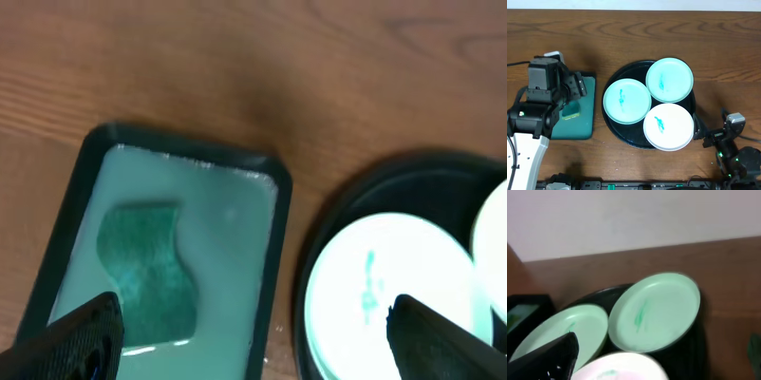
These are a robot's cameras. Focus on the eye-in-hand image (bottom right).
Give the straight-line distance between the back mint plate located at (653, 311) and the tool tip. Measure in m. No need to be exact.
Answer: 0.24 m
